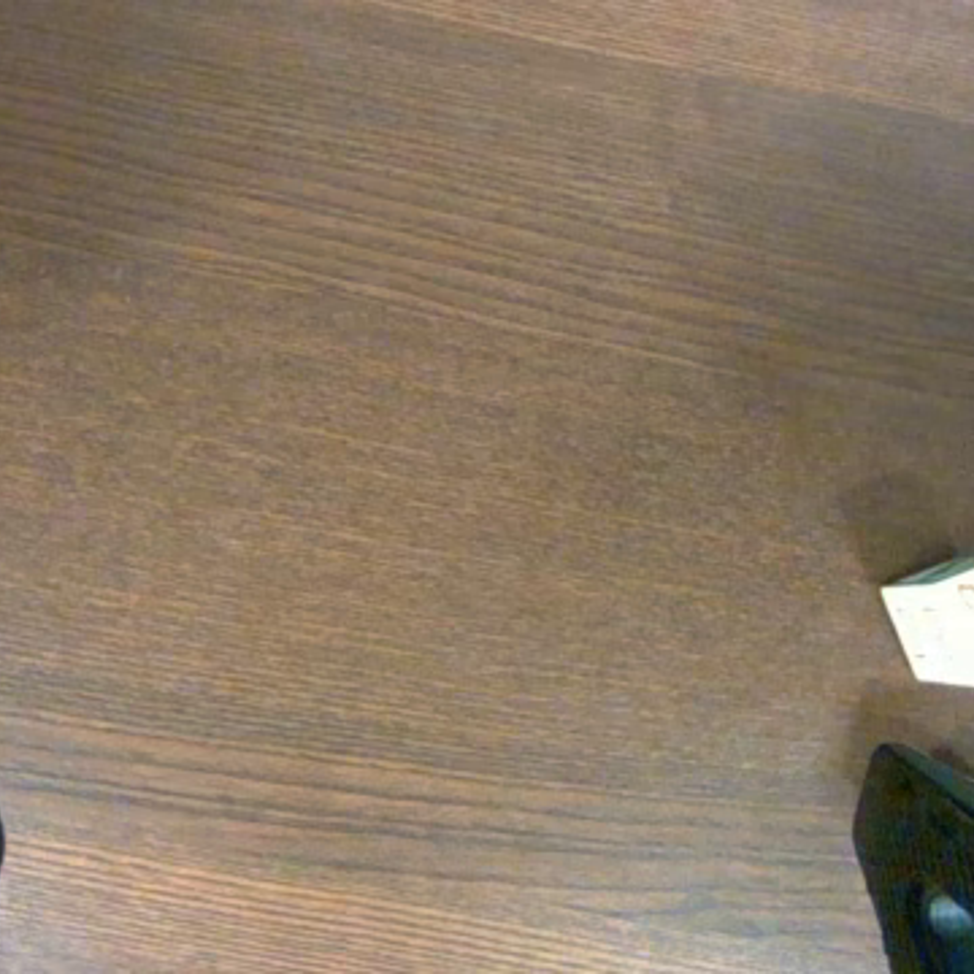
Measured sideways from the fingers, the position of the cream cube seen at column 969, row 610 is 15.0cm right.
